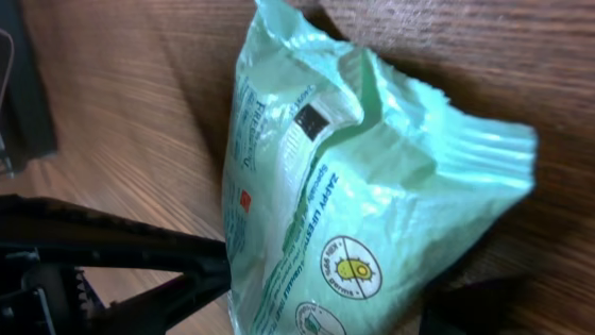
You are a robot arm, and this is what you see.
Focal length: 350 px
Operator: How far sideways, vertically and forward or back is the pale teal packet near [374, 177] from the tool tip? In millimeters, please. Return JSON. Positive means left and up and forward.
Robot: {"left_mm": -15, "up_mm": 48, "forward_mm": -14}
